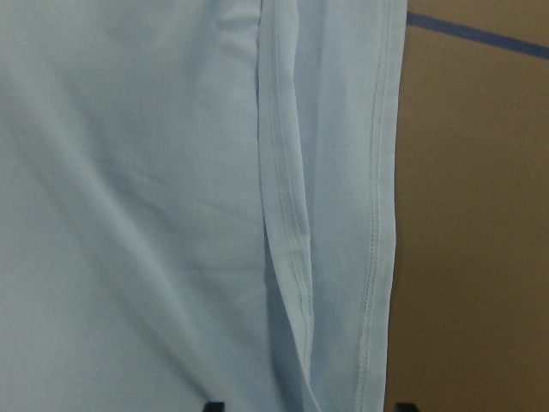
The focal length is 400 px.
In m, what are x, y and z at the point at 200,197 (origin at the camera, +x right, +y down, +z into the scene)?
(-0.046, -0.004, 0.241)

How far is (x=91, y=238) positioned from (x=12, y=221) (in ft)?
0.144

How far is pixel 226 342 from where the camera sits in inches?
9.01

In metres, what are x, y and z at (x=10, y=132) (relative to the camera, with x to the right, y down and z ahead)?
(-0.157, -0.043, 0.234)

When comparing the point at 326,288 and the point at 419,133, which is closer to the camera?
the point at 326,288

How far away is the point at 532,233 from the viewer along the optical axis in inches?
10.47

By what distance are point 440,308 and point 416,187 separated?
0.079 m

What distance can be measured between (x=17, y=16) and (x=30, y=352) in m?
0.202

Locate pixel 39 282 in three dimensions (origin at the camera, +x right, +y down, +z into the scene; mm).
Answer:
(-132, 44, 221)

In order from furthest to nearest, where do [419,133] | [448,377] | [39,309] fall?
[419,133] > [448,377] > [39,309]

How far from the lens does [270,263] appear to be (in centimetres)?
24.1

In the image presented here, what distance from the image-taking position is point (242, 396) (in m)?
0.225

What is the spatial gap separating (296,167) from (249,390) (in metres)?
0.135

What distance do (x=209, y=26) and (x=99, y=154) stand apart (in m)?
0.108

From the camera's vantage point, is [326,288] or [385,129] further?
[385,129]

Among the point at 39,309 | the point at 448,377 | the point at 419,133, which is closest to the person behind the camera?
the point at 39,309

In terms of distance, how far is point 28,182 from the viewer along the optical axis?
23.0 cm

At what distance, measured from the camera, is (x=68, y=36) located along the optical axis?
249 millimetres

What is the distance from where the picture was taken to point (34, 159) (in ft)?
0.766

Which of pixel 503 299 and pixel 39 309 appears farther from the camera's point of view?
pixel 503 299

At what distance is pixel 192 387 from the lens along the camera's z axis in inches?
8.73

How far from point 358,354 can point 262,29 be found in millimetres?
214

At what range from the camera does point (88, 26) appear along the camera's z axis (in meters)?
0.251
